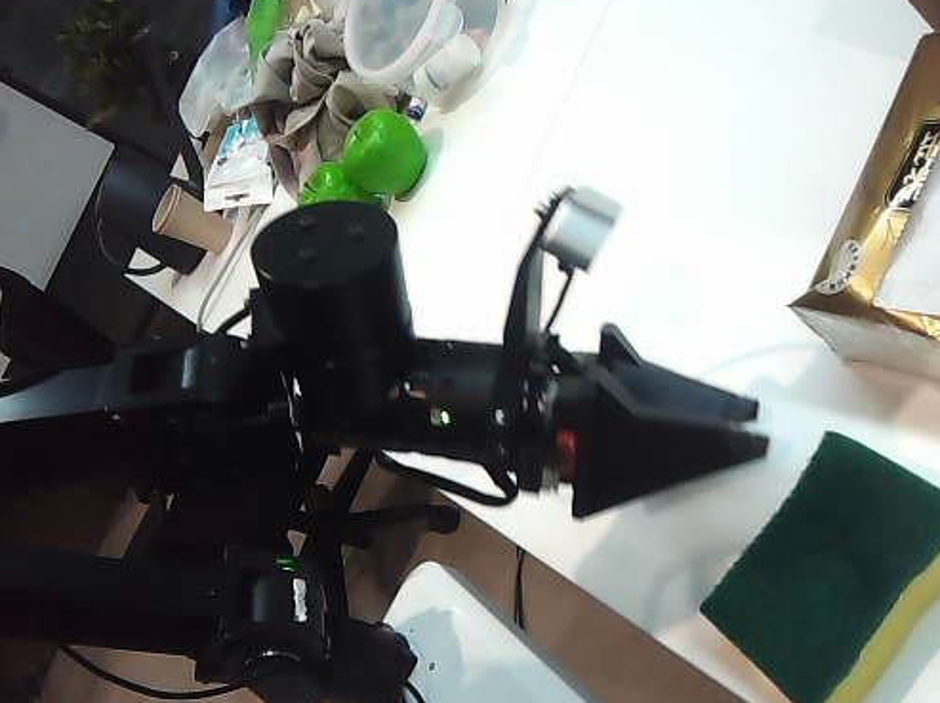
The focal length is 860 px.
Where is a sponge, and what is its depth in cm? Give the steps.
Pixel: (836, 568)
Edges: (768, 679), (917, 475)
Apparent size = sqrt((917 - 768)^2 + (679 - 475)^2) = 253 px
Real size: about 10.3 cm
Depth = focal length * real size / apparent size = 860 * 10.3 / 253 = 35.0 cm
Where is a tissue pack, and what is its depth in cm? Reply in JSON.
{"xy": [935, 225], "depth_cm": 33.9}
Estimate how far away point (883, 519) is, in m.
0.35
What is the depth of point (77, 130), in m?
3.36
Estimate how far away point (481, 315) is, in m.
0.70
